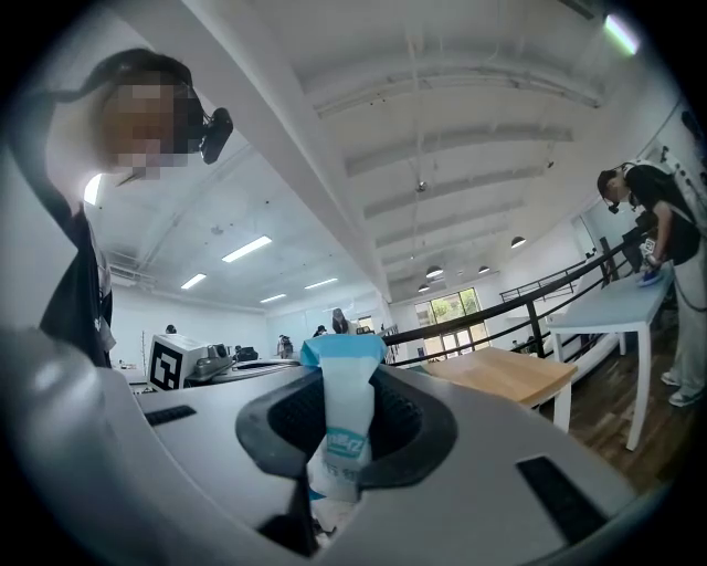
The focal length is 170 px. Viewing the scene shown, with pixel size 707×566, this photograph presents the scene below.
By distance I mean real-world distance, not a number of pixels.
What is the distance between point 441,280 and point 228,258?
7.999 m

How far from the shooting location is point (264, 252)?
15.090 ft

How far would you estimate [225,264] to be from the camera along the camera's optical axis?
178.58 inches

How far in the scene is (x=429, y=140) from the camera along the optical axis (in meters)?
2.209

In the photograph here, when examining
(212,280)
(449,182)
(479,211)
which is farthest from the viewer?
(212,280)

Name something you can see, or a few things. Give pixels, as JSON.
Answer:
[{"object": "tube", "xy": [340, 417]}]

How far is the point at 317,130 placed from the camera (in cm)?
159.0

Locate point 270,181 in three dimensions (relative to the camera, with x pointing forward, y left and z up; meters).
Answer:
(2.490, 1.392, 1.742)

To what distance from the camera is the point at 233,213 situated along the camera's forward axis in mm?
2899

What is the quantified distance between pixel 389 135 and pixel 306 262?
4548mm

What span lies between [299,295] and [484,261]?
8713 mm

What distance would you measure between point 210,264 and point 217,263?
0.721 feet

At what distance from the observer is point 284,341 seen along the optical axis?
5.522 m

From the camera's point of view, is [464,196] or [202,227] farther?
[464,196]

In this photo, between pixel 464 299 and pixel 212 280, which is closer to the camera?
pixel 212 280

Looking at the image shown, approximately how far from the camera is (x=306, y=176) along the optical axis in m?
1.077

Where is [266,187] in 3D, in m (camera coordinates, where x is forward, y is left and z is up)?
(2.582, 1.494, 1.697)

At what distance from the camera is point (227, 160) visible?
171.8cm
